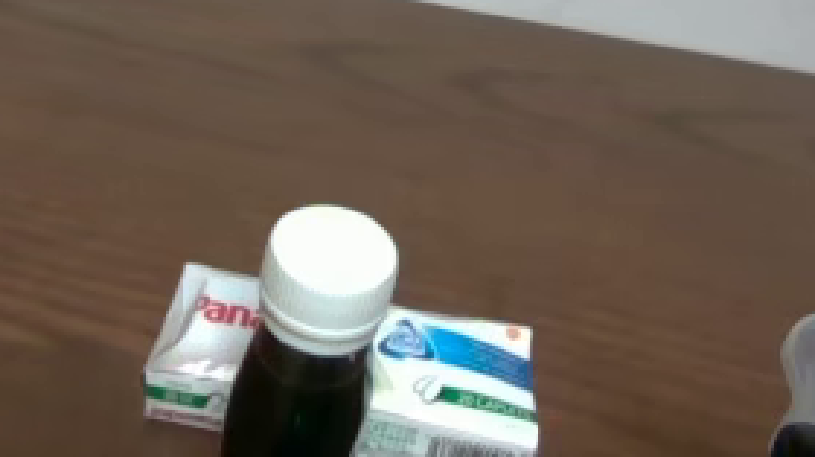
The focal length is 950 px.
- Do you think the white cap at (330, 260) is too wide for the gripper fingers if they open to 1 cm? Answer yes or no.
- Yes.
- Against the Panadol box at (452, 423), is the white cap at (330, 260) down or up in the picture?
- Up.
